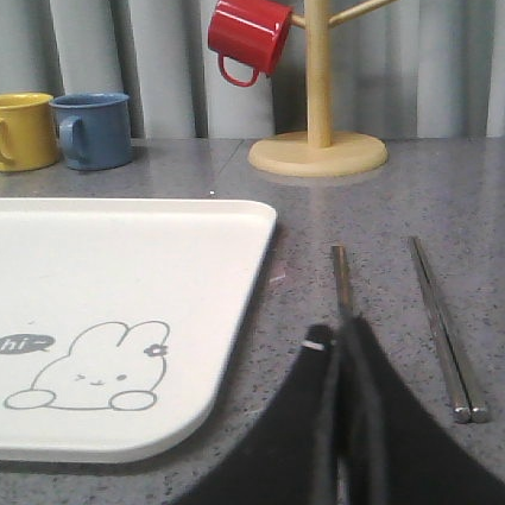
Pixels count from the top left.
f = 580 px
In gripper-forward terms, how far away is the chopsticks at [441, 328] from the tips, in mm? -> 168 millimetres
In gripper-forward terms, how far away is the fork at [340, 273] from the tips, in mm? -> 235 millimetres
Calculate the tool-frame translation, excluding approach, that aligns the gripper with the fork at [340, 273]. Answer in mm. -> right by 2 millimetres; down by 100 millimetres
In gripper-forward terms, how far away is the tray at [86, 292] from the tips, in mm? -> 214 millimetres
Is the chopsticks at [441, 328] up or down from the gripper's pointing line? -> down
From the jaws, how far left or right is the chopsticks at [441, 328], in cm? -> right by 5.4 centimetres
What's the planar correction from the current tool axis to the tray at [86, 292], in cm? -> left by 15.1 centimetres; down by 10.2 centimetres
